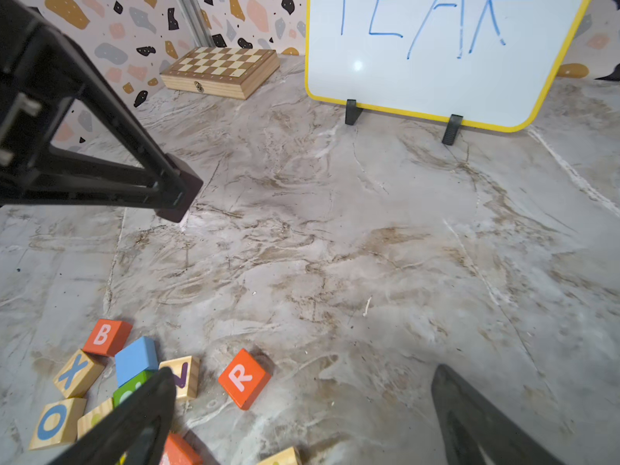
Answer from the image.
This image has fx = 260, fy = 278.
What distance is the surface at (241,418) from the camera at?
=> 0.204 m
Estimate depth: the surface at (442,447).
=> 0.175 m
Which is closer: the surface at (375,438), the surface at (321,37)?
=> the surface at (375,438)
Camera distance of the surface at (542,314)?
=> 0.208 m
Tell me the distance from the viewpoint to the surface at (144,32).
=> 0.593 m
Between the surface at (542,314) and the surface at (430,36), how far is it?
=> 0.287 m
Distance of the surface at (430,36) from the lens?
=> 0.299 m
